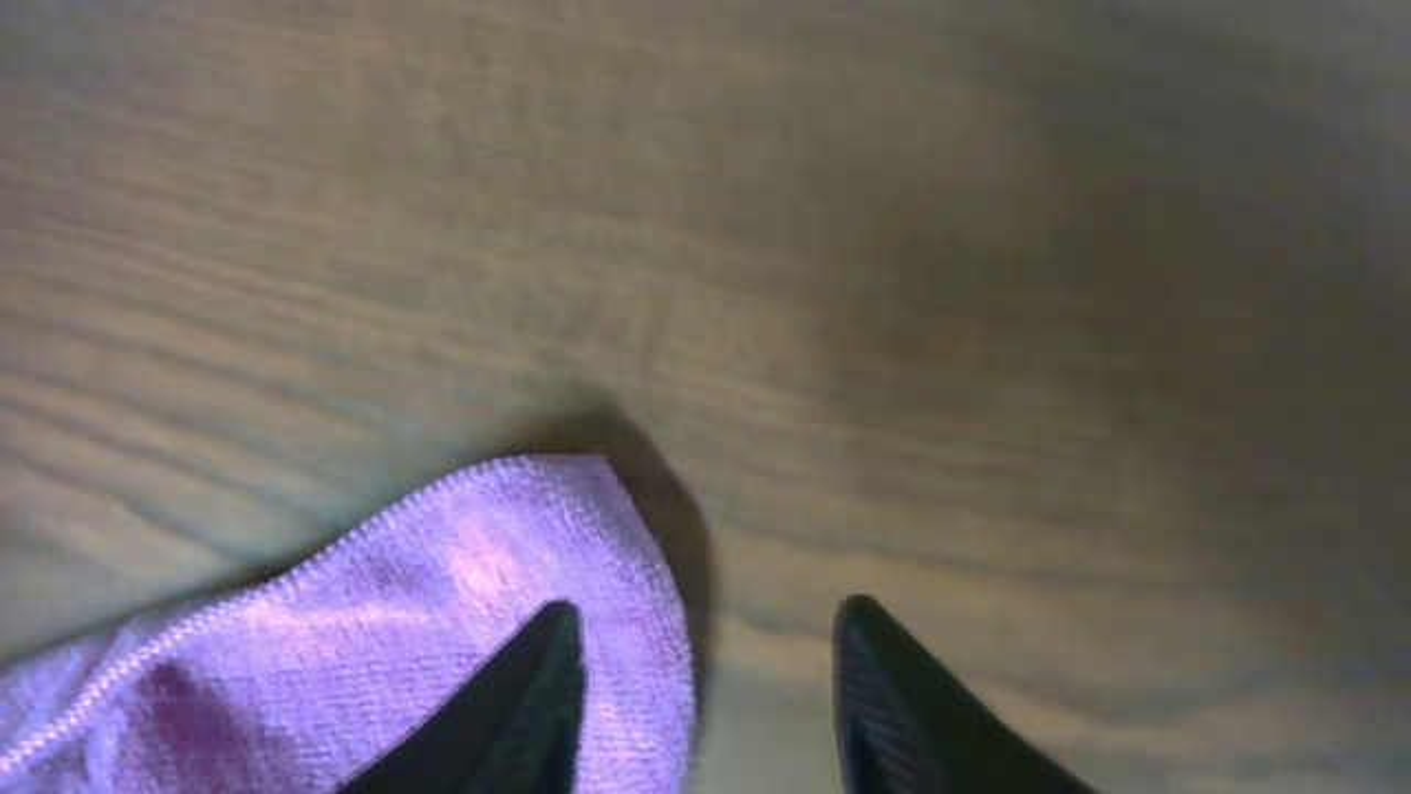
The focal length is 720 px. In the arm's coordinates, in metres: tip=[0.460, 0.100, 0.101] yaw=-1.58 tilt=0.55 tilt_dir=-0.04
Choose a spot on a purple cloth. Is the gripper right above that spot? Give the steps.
Purple cloth: pixel (252, 691)
Where the gripper would land: (693, 564)
Gap right in the image: about -0.121 m
Gap up in the image: about -0.036 m
Image right, in the arm's axes = (cos(yaw), sin(yaw)) = (cos(-1.58), sin(-1.58)) = (-0.009, -1.000)
Image up, in the arm's axes = (-sin(yaw), cos(yaw)) = (1.000, -0.009)
Move = gap right * image right + gap up * image up = -0.121 * (-0.009, -1.000) + (-0.036) * (1.000, -0.009) = (-0.035, 0.121) m
Target = tip + move = (0.460, 0.100) + (-0.035, 0.121) = (0.425, 0.221) m
Distance to move = sqrt((-0.035)^2 + 0.121^2) = 0.126 m
Lined up (within 0.02 m)? 0.126 >= 0.02, so no
